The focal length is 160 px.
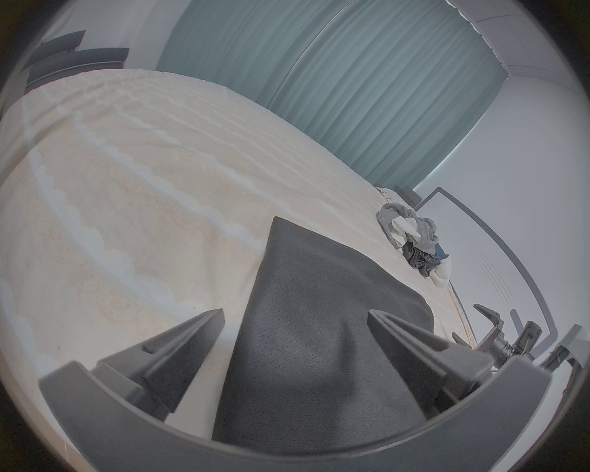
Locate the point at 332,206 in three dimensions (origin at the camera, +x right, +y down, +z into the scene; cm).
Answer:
(7.5, -6.0, 30.6)

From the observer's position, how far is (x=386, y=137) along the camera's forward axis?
1.244 meters

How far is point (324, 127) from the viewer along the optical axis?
1.308 metres

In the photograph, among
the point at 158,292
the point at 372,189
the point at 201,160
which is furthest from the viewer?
the point at 372,189

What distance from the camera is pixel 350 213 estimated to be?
0.345 m

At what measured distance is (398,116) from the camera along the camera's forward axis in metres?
1.095

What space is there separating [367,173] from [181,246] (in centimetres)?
176.9

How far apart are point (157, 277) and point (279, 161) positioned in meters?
0.294

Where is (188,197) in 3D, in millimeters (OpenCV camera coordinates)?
(-94, -34, 123)

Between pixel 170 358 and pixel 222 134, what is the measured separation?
0.318 metres

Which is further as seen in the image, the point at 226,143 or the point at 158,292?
the point at 226,143

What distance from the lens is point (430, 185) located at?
50.07 inches

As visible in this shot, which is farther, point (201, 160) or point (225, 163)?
point (225, 163)

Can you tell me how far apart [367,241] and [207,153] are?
30.7 cm

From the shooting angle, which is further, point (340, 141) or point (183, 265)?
point (340, 141)

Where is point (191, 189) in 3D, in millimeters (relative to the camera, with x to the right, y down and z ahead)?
(-96, -44, 131)

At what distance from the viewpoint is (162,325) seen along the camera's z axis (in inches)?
2.39

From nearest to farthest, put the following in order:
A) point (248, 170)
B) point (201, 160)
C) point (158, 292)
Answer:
point (158, 292)
point (201, 160)
point (248, 170)

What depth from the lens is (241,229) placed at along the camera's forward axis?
13.8 cm

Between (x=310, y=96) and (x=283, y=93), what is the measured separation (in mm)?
250

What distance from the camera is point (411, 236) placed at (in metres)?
0.395

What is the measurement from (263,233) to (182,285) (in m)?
0.086

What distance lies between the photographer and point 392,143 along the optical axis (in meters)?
1.266
